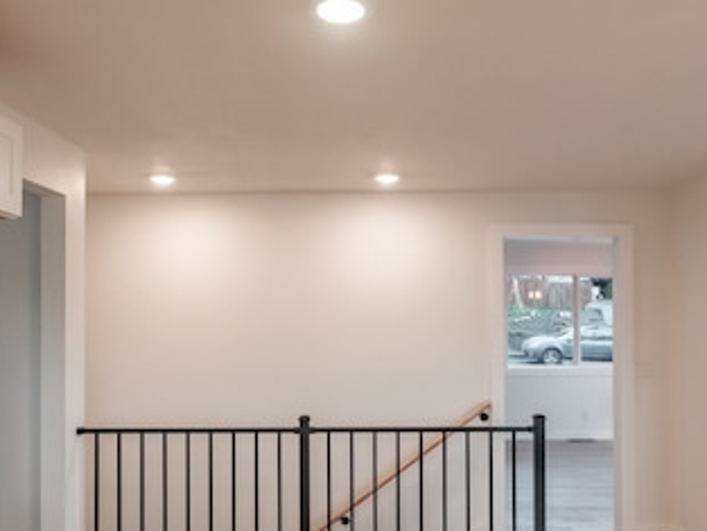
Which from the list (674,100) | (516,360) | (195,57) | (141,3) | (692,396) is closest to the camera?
(141,3)

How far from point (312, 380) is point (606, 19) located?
3.12 m

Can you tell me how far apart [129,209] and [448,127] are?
2.49m

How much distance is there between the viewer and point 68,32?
212 cm

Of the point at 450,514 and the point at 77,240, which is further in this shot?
the point at 450,514

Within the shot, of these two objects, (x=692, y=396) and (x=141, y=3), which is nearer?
(x=141, y=3)

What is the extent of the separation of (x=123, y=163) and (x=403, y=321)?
6.69ft

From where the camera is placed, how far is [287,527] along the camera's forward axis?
4.50m

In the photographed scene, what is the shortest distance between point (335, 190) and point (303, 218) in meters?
0.29

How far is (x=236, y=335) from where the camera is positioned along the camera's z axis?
4574mm

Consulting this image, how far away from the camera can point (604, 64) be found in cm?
235

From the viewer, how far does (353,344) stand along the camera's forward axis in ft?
15.0

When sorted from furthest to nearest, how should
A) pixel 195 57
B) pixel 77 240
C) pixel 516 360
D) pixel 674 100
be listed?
pixel 516 360 → pixel 77 240 → pixel 674 100 → pixel 195 57

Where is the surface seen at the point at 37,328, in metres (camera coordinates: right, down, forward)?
(-1.58, 0.33, 3.37)

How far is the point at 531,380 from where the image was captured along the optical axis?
8478 mm

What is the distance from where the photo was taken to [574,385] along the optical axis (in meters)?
8.48

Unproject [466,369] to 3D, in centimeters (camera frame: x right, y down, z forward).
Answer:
(78, 72, 454)

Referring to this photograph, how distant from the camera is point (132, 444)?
446cm

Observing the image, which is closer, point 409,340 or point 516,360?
point 409,340

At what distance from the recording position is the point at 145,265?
460 centimetres

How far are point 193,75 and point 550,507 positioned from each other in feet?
15.0

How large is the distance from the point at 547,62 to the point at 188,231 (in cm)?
295

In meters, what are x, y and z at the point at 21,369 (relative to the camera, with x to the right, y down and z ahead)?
(-1.67, 0.53, 3.36)
